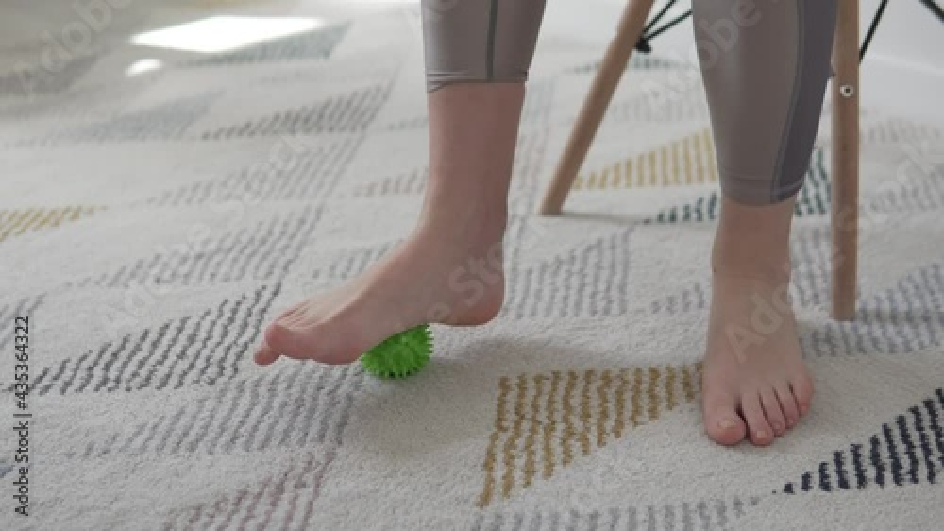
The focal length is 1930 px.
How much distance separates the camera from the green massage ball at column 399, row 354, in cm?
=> About 167cm
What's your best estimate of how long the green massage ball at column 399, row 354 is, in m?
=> About 0.06m
